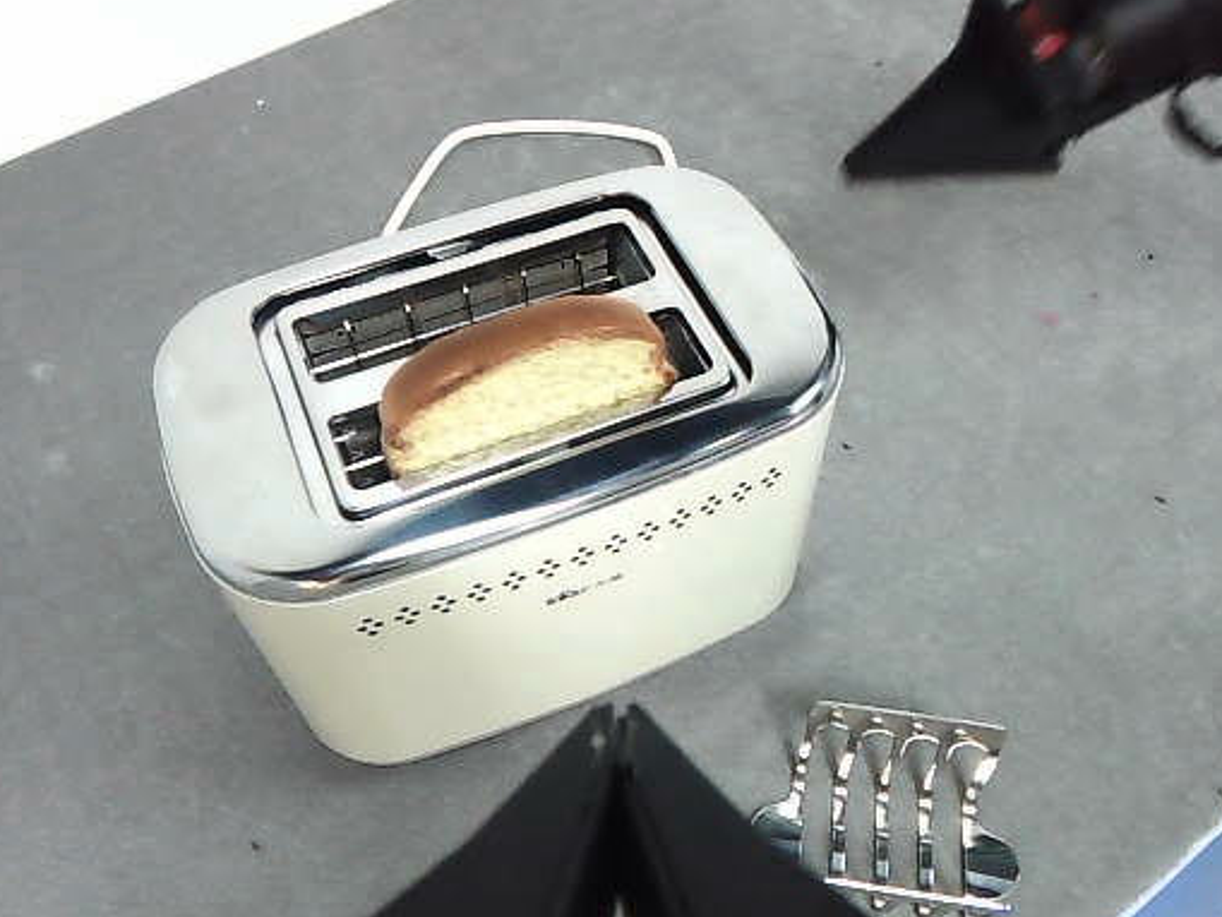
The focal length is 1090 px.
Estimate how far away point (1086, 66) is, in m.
0.458
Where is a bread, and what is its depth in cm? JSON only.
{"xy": [536, 373], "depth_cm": 37.4}
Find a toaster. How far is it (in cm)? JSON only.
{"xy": [435, 613], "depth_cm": 38.3}
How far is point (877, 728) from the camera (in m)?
0.507
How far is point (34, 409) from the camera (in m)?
0.629
